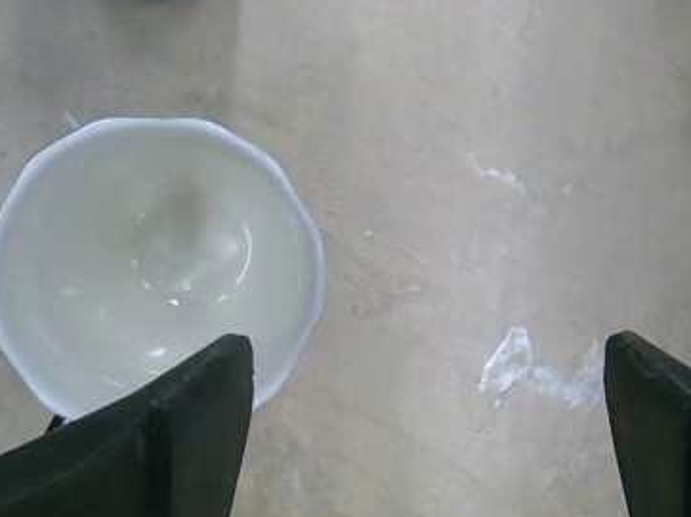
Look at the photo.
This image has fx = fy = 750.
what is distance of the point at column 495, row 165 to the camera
Approximately 32.0 cm.
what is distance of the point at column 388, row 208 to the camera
Approximately 31.6 cm.
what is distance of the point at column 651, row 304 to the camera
Approximately 33.4 cm.
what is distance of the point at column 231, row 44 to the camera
Approximately 30.4 cm.
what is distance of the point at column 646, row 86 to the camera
Approximately 32.5 cm.
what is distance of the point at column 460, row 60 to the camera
Approximately 31.5 cm.
